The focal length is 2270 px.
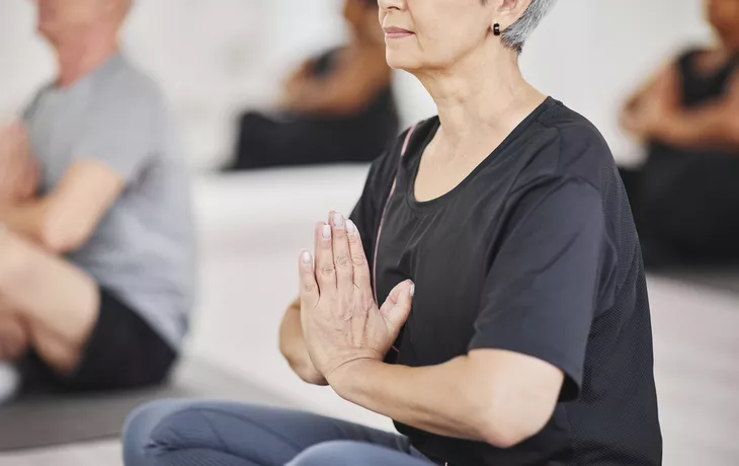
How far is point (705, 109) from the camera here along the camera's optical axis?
367 inches

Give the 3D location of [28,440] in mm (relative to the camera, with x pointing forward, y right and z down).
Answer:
(4780, -717, 436)

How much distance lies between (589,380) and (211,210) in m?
9.80

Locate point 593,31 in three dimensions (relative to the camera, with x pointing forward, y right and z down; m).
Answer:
(15.28, 1.51, -1.35)

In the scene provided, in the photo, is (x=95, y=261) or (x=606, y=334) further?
(x=95, y=261)

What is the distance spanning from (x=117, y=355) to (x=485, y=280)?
290 centimetres

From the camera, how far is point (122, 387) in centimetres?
547

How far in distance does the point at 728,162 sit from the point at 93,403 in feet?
13.4

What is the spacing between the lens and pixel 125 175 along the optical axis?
5091mm

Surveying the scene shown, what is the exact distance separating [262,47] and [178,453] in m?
13.6

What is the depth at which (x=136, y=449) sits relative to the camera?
3068 mm

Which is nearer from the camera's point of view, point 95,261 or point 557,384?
point 557,384

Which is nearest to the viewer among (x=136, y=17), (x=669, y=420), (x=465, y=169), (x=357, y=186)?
(x=465, y=169)

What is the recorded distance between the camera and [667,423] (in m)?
5.17

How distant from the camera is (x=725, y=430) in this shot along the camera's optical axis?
5.09m

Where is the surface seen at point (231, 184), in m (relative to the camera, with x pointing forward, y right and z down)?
(14.11, -0.86, -0.30)

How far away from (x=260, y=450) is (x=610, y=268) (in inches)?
27.6

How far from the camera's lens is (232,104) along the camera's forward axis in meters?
16.2

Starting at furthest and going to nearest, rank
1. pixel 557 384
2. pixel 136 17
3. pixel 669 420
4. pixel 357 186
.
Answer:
1. pixel 136 17
2. pixel 357 186
3. pixel 669 420
4. pixel 557 384

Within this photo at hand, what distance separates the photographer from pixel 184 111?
1605 centimetres

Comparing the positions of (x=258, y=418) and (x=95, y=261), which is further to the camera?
(x=95, y=261)

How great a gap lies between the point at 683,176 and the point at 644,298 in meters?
6.27

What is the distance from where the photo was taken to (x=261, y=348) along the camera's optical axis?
21.8 ft
